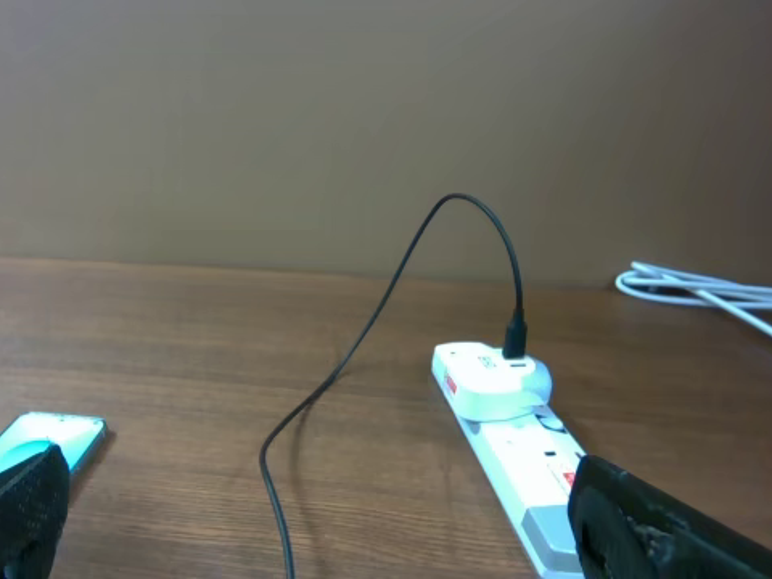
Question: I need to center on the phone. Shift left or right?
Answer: left

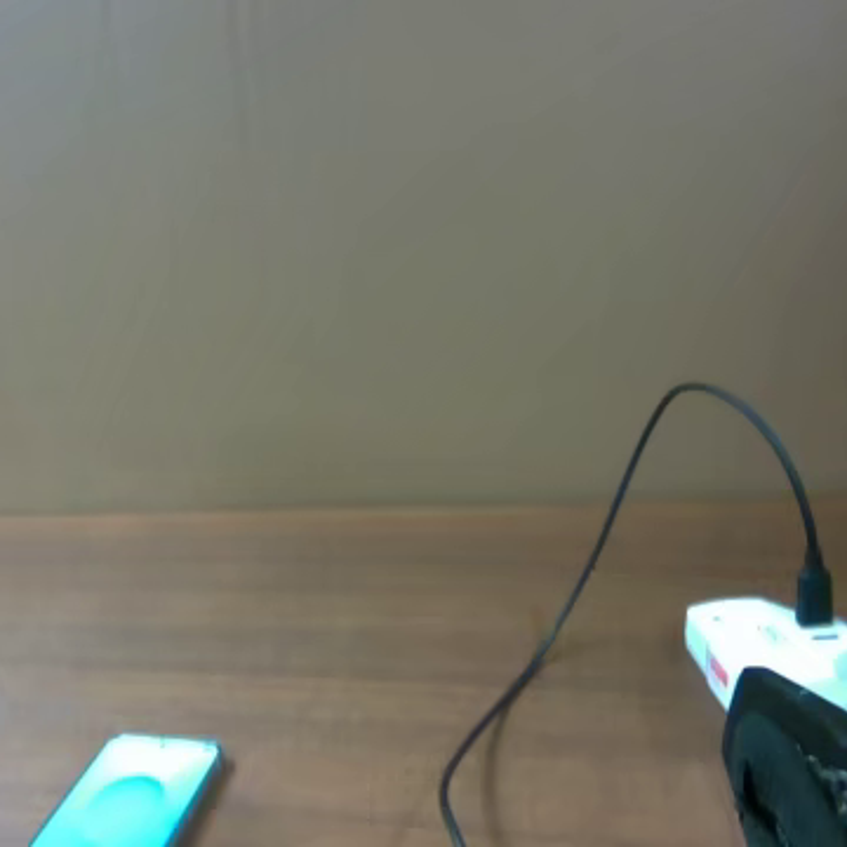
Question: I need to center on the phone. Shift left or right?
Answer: left

